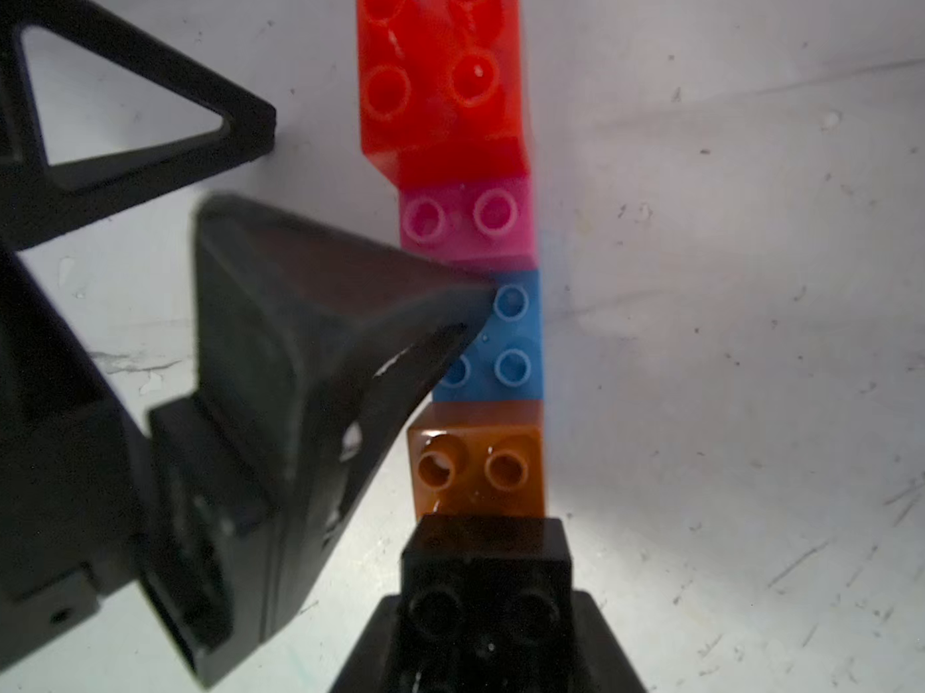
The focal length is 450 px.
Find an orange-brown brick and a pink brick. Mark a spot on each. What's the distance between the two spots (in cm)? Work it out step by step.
Orange-brown brick: pixel (474, 441), depth ≈ 9.9 cm
Pink brick: pixel (465, 222), depth ≈ 10.0 cm
Difference across the image ≈ 4.5 cm
Depth difference = 10.0 - 9.9 = 0.1 cm
Straight-line distance = √(difference across the image² + depth difference²) = √(4.5² + 0.1²) = 4.5 cm
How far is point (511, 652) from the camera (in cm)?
7.9
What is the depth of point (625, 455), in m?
0.135
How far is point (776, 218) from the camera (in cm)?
12.7
